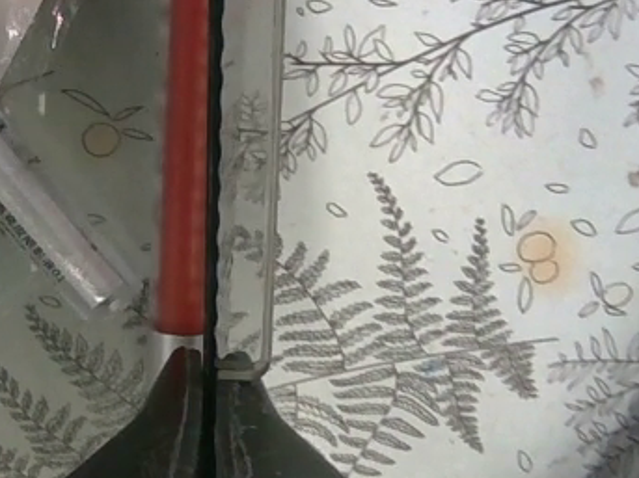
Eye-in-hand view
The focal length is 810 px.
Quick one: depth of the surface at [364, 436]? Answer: 0.208 m
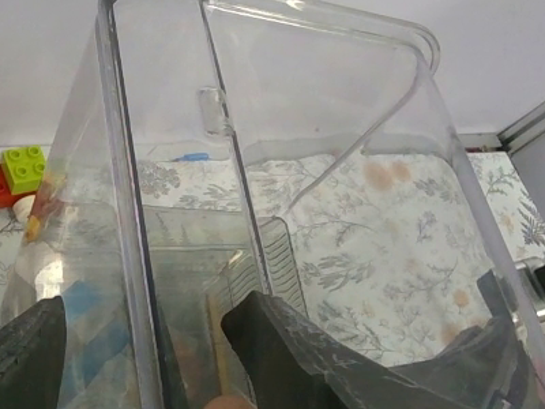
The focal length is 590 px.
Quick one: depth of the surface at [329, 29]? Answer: 0.245 m
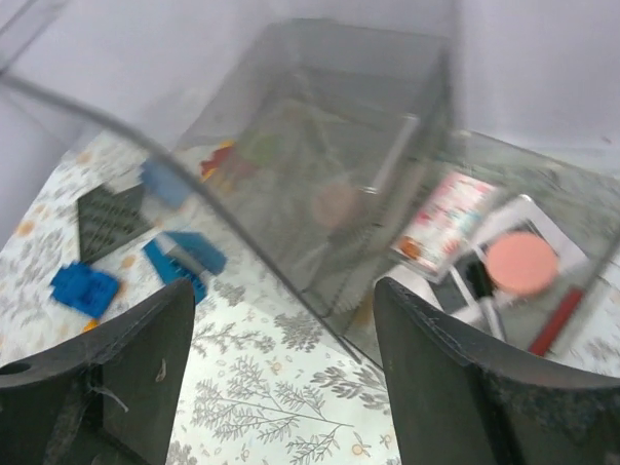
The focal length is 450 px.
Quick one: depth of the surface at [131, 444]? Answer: 0.088 m
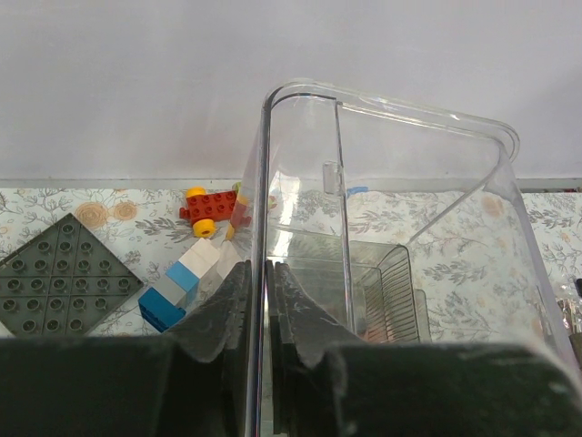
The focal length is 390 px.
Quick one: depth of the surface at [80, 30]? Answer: 0.319 m
